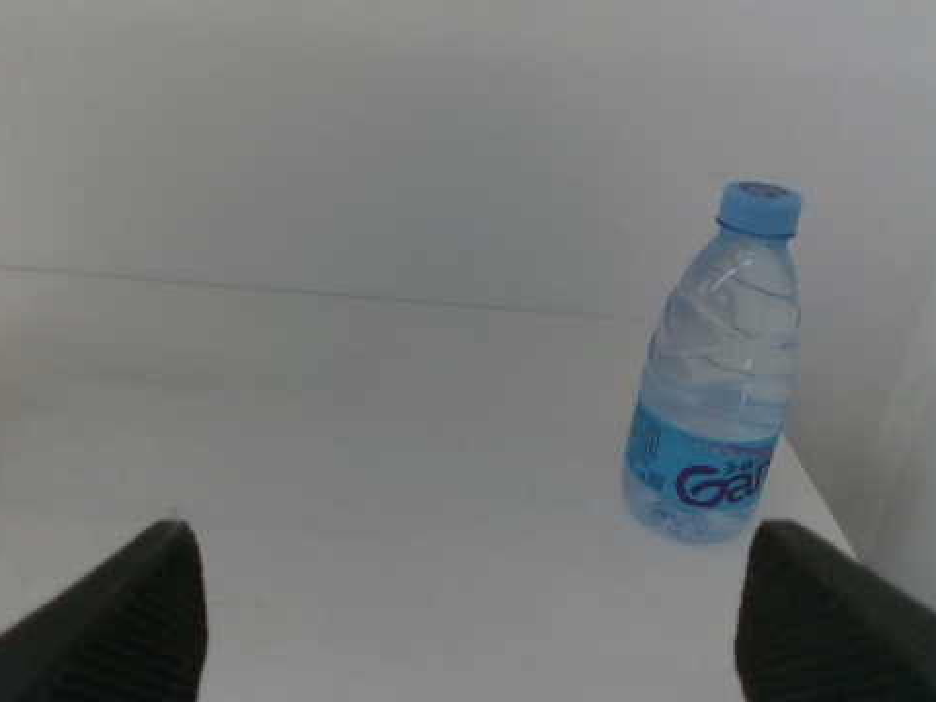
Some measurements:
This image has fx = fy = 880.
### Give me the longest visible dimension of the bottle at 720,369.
0.163 m

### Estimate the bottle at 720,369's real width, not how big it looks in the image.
0.061 m

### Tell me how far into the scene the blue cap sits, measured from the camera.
0.341 m

